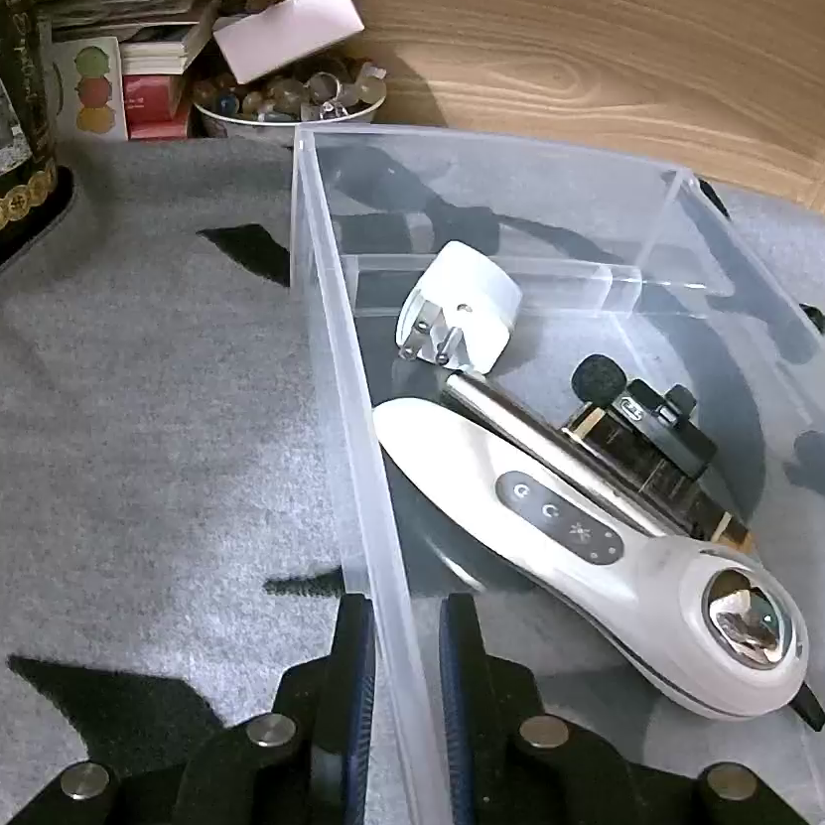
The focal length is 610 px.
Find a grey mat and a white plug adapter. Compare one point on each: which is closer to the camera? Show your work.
Grey mat: at (133, 494), depth ≈ 17.6 cm
White plug adapter: at (466, 306), depth ≈ 20.1 cm
Comparison: 17.6 < 20.1
Closer: grey mat
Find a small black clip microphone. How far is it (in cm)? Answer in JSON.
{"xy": [648, 435], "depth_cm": 20.1}
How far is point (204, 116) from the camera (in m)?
0.267
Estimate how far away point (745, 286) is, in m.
0.193
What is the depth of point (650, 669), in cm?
14.3
